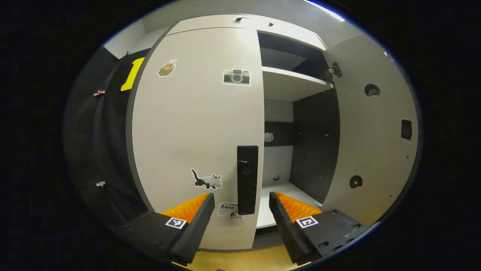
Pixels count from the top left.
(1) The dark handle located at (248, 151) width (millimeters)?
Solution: 30 mm
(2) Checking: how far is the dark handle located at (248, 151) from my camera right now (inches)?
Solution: 6.6 in
